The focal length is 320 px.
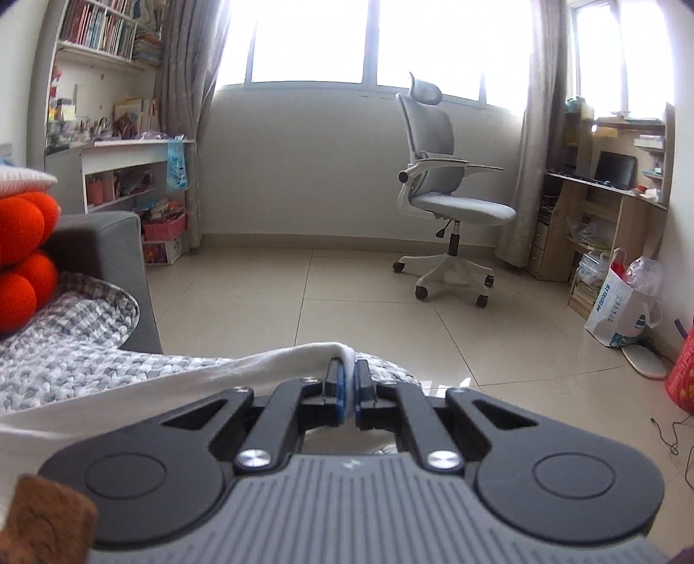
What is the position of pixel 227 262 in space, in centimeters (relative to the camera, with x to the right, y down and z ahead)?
(-71.5, -14.9, 181.0)

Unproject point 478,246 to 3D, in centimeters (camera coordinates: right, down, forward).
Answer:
(91.4, -28.9, 213.7)

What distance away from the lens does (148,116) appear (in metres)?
1.450

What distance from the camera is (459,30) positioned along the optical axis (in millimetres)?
1590

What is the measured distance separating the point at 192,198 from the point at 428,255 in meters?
1.588

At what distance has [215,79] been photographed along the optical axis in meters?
1.575

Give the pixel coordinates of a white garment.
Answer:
(217,378)

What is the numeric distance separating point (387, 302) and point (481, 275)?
2.202 ft

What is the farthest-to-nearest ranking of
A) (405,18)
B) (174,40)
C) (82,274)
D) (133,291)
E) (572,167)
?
(572,167), (405,18), (174,40), (133,291), (82,274)

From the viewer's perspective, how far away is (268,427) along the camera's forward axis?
65 millimetres

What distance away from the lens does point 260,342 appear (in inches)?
44.13

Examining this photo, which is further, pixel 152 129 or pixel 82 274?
pixel 152 129

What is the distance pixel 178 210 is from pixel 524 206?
2.163 meters

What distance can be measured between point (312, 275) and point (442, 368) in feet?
2.957

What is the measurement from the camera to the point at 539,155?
1.643 metres

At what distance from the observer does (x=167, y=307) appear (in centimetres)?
129.2

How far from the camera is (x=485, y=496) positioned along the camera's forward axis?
42 mm

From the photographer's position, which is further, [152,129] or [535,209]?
[535,209]
